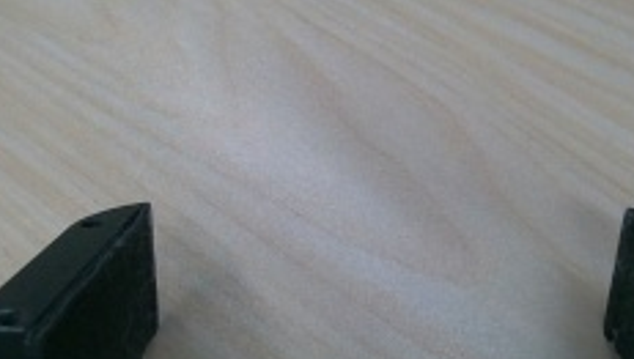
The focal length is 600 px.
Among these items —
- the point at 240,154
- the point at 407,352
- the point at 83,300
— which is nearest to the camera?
the point at 83,300

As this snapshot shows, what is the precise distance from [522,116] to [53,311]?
0.325 feet

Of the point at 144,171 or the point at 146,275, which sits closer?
the point at 146,275

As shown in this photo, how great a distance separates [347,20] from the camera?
0.14 metres

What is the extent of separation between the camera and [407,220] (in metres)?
0.11

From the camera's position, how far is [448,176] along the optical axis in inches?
4.66

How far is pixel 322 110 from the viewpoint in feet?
0.41

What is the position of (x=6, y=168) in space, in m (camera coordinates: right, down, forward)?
(-0.062, -0.002, 0.120)

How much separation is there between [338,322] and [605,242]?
52mm

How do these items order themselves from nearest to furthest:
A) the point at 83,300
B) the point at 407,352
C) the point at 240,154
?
the point at 83,300, the point at 407,352, the point at 240,154

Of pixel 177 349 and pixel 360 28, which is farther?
pixel 360 28

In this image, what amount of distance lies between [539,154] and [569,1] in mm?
46

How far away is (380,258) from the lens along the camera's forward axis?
4.30 inches

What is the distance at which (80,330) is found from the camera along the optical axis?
0.217 feet

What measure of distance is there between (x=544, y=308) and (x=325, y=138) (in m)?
0.05

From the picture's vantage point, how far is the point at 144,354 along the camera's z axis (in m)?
0.10

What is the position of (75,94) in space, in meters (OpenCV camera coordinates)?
(-0.052, -0.018, 0.129)

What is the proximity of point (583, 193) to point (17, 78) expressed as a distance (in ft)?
0.40

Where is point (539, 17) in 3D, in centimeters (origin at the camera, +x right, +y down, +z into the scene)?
(5.2, -3.8, 14.0)

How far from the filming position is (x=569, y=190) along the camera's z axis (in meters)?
0.12

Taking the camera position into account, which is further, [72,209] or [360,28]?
[360,28]

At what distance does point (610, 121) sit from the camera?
0.409 feet

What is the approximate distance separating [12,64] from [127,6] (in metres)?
0.03
